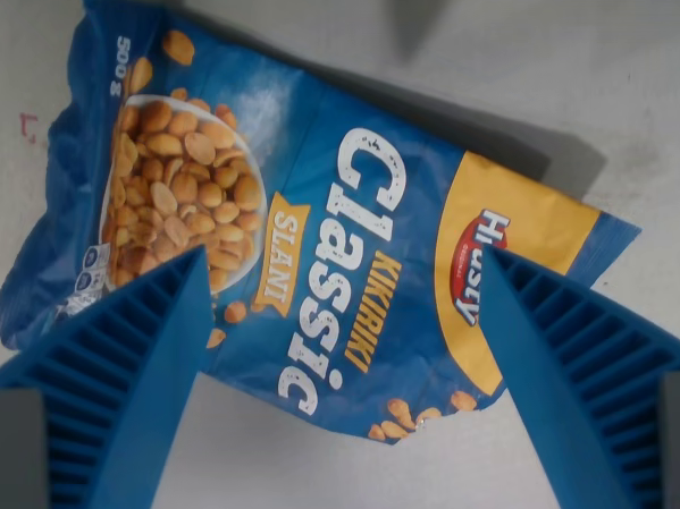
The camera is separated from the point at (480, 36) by 26.4 centimeters.
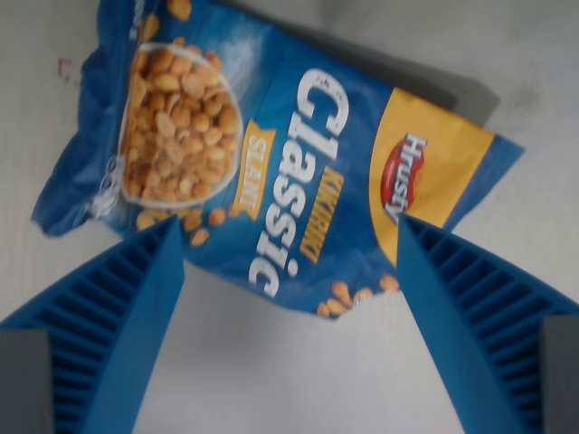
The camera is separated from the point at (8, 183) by 31.3 centimeters.
